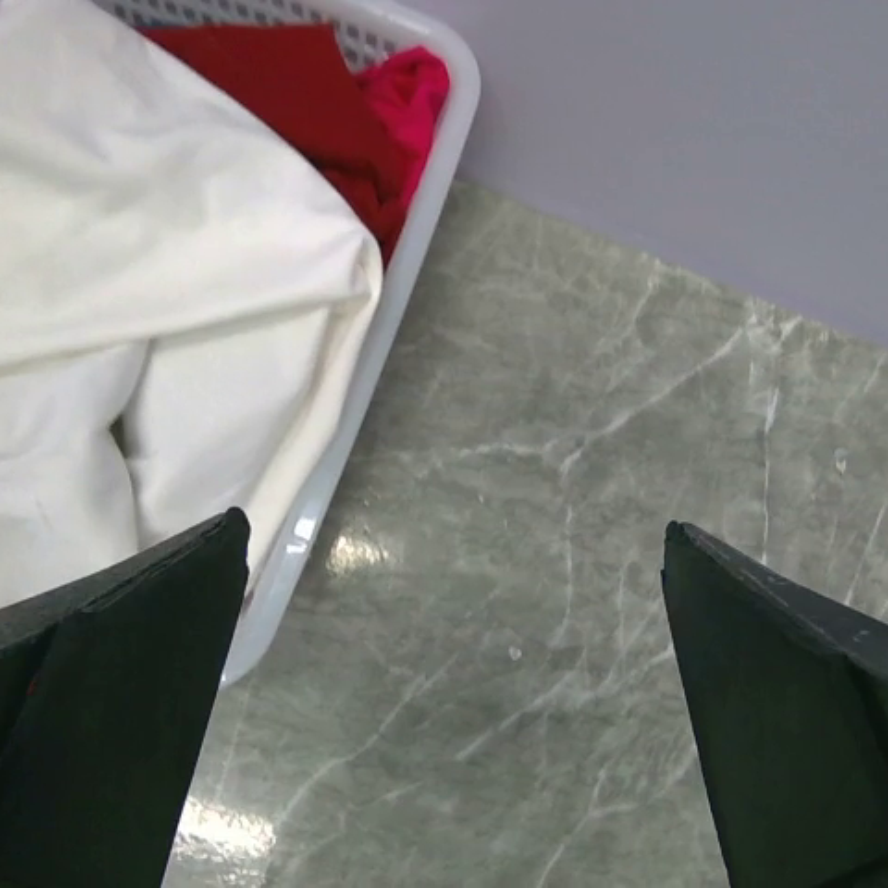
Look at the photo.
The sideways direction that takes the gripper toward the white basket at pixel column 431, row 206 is left.
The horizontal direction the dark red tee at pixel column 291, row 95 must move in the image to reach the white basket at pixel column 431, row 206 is right.
